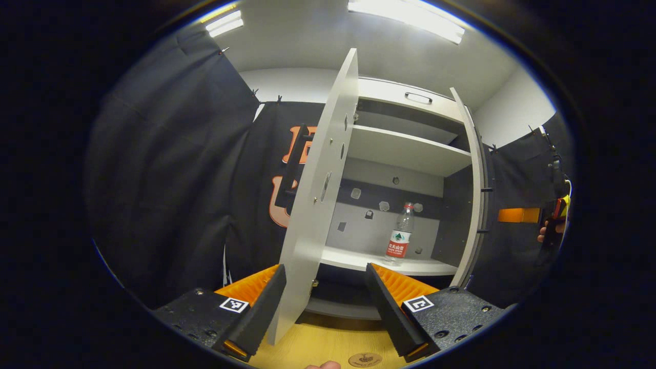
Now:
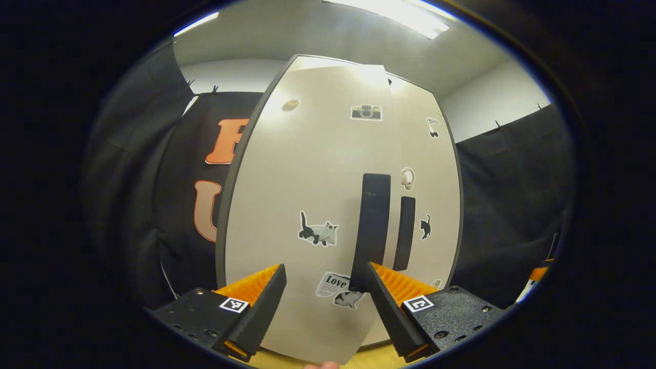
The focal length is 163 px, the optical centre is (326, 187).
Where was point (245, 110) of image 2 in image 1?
[311, 118]
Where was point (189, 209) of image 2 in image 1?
[265, 200]
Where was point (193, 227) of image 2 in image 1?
[267, 215]
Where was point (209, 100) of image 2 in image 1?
[275, 108]
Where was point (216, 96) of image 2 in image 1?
[281, 104]
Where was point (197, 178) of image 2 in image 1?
[273, 174]
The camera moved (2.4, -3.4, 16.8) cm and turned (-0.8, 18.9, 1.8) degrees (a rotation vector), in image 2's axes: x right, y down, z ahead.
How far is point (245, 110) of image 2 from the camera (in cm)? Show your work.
Match in image 1: (311, 118)
Lens distortion: too large to triangulate
Depth by eye ~ 73.3 cm
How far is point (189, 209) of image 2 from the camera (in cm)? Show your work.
Match in image 1: (265, 200)
Lens distortion: too large to triangulate
Depth by eye ~ 57.0 cm
